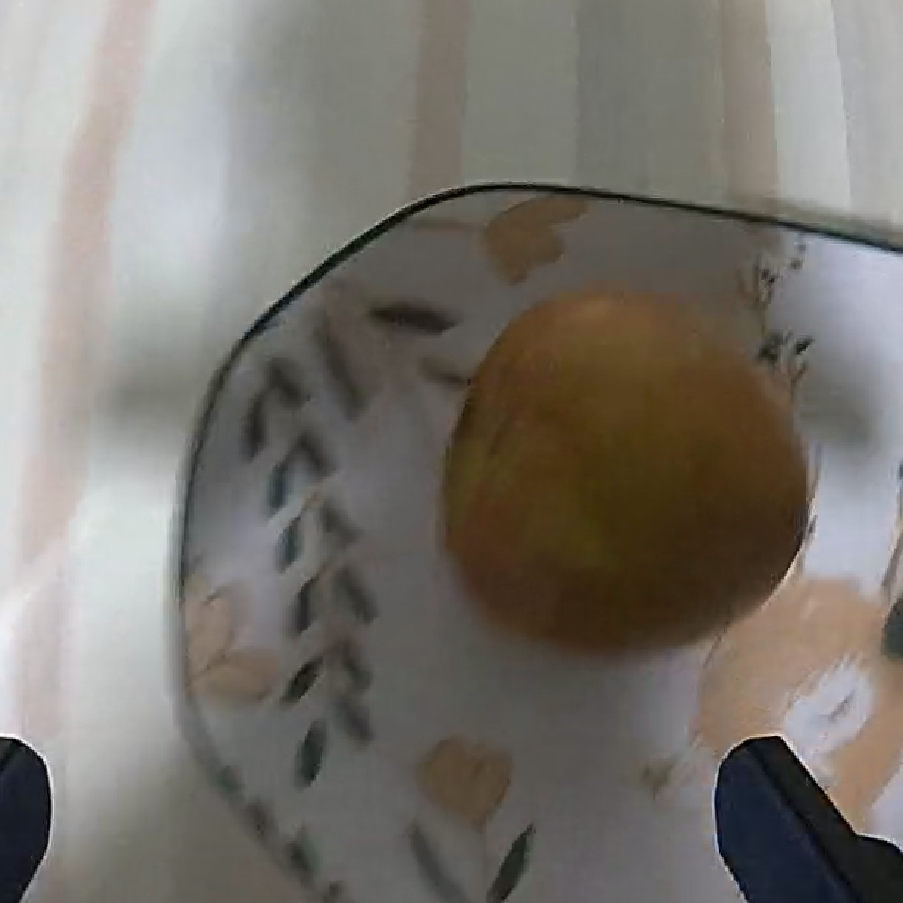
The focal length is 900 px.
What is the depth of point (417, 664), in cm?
19.2
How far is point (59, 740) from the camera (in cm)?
20.1
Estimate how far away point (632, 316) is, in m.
0.139
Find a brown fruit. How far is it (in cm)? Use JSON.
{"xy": [629, 483], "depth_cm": 13.2}
